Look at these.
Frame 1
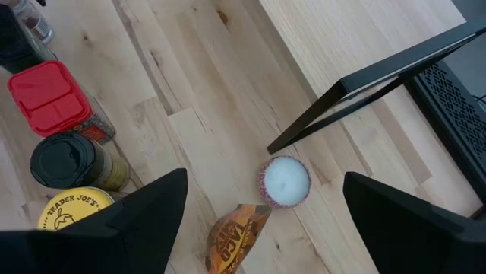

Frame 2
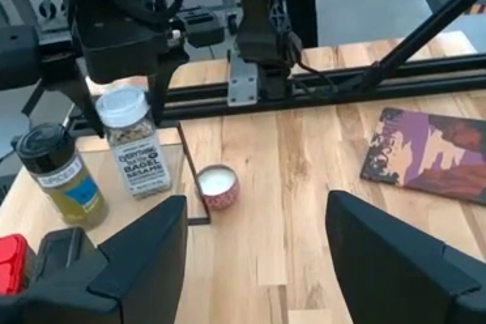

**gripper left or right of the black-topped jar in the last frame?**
Right

